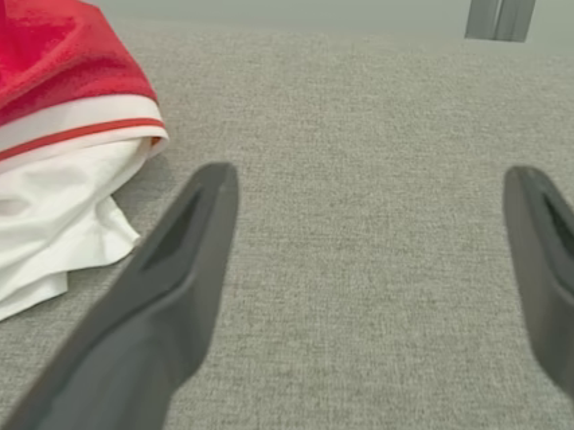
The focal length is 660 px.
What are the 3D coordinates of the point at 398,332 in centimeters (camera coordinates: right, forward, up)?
(4.0, 23.2, -4.1)

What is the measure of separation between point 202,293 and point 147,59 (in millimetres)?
334

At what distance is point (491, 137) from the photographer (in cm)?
32.6

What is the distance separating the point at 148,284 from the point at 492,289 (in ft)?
0.626

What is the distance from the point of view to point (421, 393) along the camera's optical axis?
0.705 ft

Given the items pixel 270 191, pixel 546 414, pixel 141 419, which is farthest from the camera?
pixel 270 191

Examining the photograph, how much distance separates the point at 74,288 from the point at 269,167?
10.0cm

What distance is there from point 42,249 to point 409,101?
20.6 cm

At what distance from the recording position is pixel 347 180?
29.5cm

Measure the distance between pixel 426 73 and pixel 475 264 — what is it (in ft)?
0.560

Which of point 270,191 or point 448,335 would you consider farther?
point 270,191

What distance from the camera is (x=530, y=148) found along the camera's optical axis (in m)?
0.318

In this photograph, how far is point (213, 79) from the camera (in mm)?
373

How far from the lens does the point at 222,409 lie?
0.212 meters

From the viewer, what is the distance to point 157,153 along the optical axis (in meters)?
0.306

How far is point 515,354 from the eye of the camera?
225 mm

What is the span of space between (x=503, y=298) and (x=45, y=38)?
203 millimetres

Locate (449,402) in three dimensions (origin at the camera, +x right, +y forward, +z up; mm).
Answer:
(53, 213, -60)

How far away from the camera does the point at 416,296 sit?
0.803 feet

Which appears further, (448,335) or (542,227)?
(448,335)

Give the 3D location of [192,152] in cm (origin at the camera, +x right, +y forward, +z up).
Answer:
(-4.3, 31.1, 3.0)

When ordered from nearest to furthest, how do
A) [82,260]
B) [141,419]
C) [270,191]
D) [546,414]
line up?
1. [141,419]
2. [546,414]
3. [82,260]
4. [270,191]

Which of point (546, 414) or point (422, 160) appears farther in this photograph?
point (422, 160)
